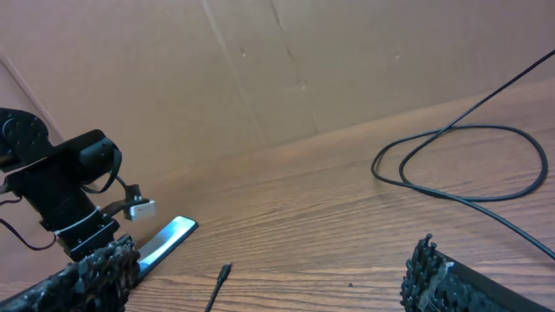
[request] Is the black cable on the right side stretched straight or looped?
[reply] Looped
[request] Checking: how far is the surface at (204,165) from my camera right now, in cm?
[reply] The depth is 76.5 cm.
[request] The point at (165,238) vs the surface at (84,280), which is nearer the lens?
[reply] That would be the surface at (84,280).
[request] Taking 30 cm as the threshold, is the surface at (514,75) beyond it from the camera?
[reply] Yes.
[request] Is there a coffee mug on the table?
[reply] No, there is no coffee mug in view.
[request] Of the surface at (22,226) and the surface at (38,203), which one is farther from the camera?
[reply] The surface at (22,226) is further away.
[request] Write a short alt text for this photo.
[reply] A wooden surface with a looped black cable on the right, a black robot arm on the left, and a plain tan wall behind.
